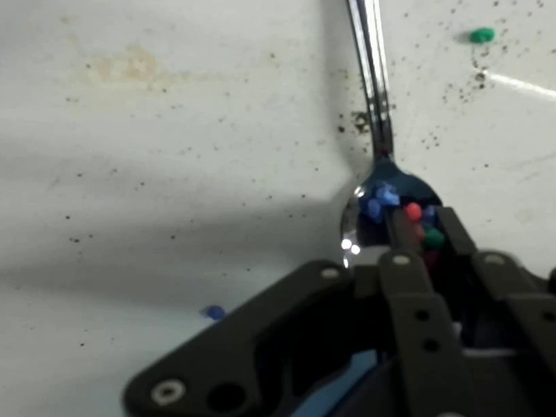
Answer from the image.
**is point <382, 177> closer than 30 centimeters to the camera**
Yes

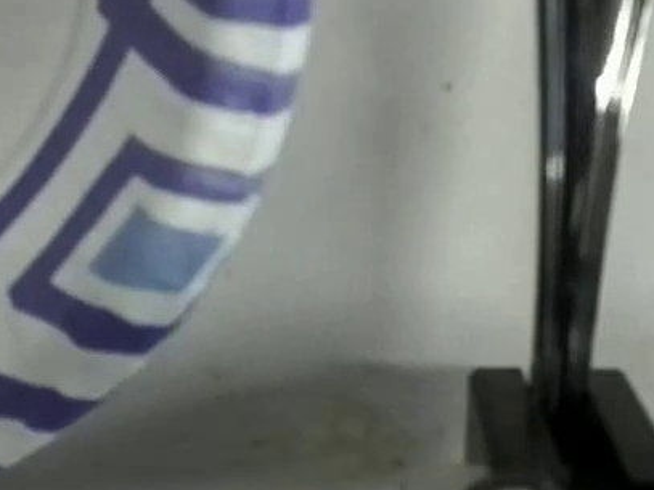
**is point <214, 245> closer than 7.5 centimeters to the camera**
No

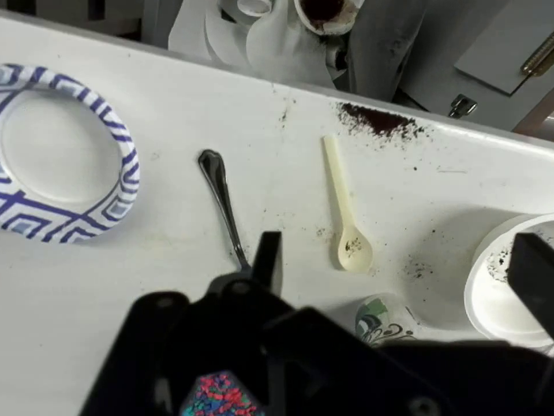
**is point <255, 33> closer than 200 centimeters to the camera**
Yes

